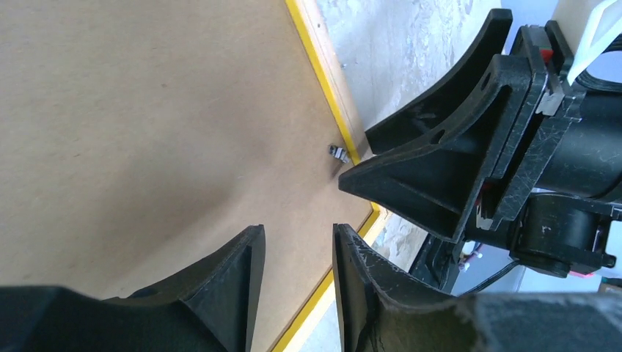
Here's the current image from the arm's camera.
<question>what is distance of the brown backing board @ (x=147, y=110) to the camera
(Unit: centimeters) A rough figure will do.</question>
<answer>About 13 cm.</answer>
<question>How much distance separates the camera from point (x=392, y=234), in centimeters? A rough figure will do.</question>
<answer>About 32 cm.</answer>
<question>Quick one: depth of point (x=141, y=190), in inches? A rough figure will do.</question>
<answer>About 5 in.</answer>
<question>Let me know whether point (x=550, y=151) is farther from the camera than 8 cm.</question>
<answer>Yes.</answer>
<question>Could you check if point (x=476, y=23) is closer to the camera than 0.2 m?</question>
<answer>No.</answer>
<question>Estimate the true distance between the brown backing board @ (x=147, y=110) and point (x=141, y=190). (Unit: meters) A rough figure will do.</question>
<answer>About 0.03 m.</answer>
